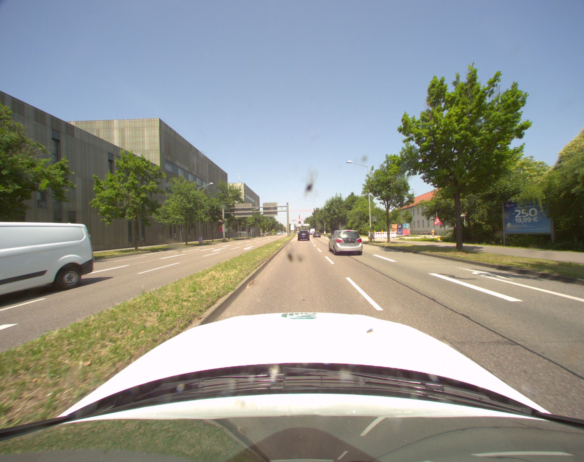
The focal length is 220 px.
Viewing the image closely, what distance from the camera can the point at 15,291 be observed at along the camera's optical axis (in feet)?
17.5

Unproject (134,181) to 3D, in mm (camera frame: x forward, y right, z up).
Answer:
(21316, -15742, 4589)

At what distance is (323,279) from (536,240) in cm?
1839

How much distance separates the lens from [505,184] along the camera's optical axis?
17439 millimetres

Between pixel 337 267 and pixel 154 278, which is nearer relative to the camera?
pixel 154 278

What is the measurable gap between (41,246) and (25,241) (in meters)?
0.36

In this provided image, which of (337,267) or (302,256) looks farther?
(302,256)

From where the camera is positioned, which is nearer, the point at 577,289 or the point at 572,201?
the point at 577,289

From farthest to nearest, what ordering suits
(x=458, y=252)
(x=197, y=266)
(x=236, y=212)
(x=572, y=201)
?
(x=236, y=212), (x=572, y=201), (x=458, y=252), (x=197, y=266)

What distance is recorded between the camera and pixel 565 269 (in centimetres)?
691

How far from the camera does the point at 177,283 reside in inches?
217

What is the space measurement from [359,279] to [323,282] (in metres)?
1.20

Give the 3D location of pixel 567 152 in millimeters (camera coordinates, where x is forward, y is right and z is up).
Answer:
(14321, 17782, 4987)

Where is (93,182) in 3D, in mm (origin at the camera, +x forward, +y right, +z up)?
(20926, -19366, 4452)

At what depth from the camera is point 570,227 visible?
548 inches

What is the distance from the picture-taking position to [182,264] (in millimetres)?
10649

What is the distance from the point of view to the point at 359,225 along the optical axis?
6227 cm

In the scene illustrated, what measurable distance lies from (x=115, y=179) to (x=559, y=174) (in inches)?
1324

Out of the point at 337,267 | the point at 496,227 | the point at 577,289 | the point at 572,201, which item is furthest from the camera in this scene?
the point at 496,227

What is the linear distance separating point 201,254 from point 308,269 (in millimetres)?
10570

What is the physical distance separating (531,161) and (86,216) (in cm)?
4594

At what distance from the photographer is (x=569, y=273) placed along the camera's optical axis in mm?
6428

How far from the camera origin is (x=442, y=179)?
43.4ft
